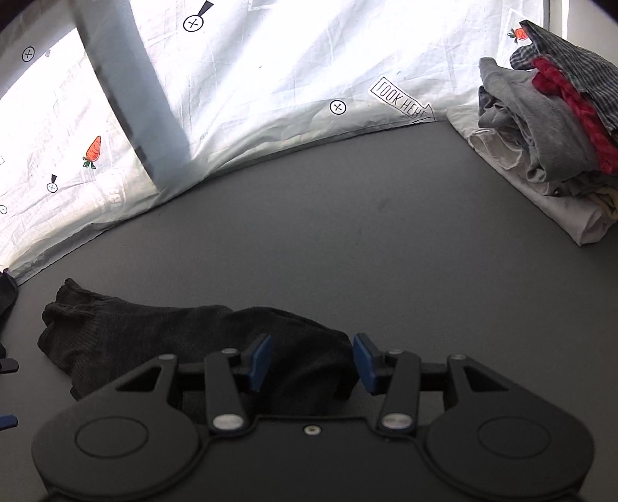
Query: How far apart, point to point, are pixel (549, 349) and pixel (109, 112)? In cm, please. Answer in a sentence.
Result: It comes to 63.1 centimetres.
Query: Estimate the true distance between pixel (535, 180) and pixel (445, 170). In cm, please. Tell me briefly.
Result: Around 14.7 centimetres.
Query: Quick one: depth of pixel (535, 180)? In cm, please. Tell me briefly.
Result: Estimated at 23.6 centimetres.
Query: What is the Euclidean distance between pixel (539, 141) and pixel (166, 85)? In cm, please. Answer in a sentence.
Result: It's about 47.9 centimetres.
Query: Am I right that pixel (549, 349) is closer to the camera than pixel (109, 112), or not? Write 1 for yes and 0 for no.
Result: 1
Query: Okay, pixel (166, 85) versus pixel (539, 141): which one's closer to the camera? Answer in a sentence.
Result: Pixel (539, 141) is closer to the camera.
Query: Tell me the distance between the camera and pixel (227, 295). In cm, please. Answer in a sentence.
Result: Pixel (227, 295) sits about 29.8 centimetres away.
